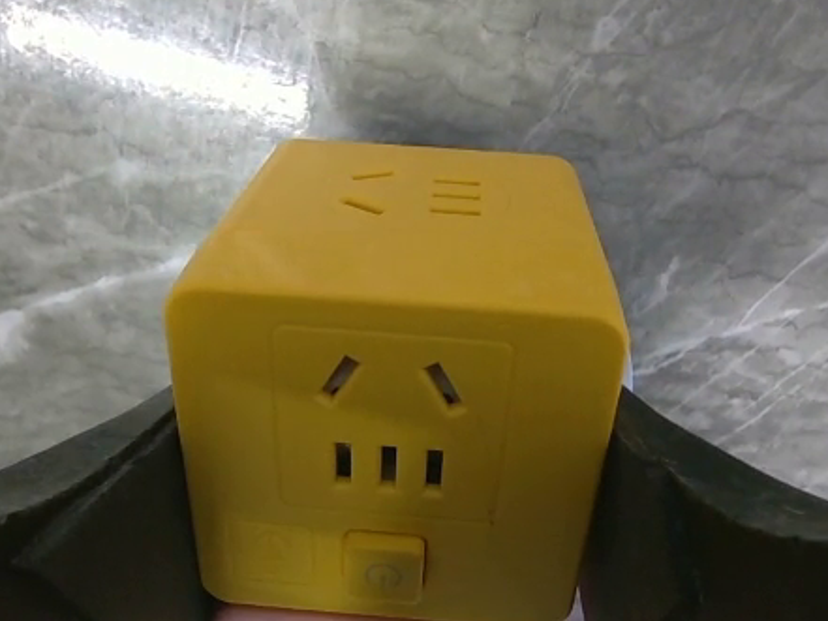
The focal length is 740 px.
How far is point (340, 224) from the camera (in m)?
0.108
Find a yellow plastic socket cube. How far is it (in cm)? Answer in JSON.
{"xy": [398, 344], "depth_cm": 9.2}
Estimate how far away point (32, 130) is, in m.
0.173
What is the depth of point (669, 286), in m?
0.186
